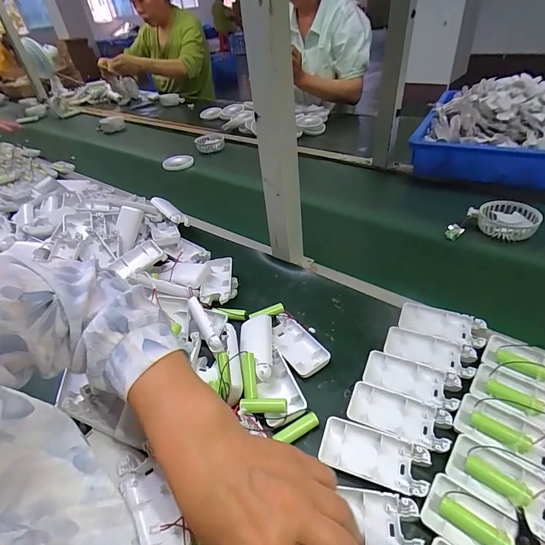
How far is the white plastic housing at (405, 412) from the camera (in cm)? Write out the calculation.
Opposite edges: (349, 402), (451, 441)
Real span ≈ 11.1 cm
Span in pixels = √((451 − 349)² + (441 − 402)²) = 109 px
Focal length ≈ 340 px
Depth = focal length × real span / span in pixels = 340 × 11.1 / 109 = 34.6 cm
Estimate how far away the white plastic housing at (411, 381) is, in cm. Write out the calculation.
Opposite edges: (365, 366), (459, 401)
Real span ≈ 11.2 cm
Span in pixels = √((459 − 365)² + (401 − 366)²) = 100 px
Depth = focal length × real span / span in pixels = 340 × 11.2 / 100 = 38.1 cm
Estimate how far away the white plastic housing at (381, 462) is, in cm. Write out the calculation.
Opposite edges: (320, 444), (429, 484)
Real span ≈ 10.8 cm
Span in pixels = √((429 − 320)² + (484 − 444)²) = 116 px
Depth = focal length × real span / span in pixels = 340 × 10.8 / 116 = 31.7 cm
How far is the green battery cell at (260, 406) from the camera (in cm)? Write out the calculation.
Opposite edges: (239, 406), (287, 405)
Real span ≈ 5.1 cm
Span in pixels = √((287 − 239)² + (406 − 405)²) = 48 px
Depth = focal length × real span / span in pixels = 340 × 5.1 / 48 = 36.1 cm
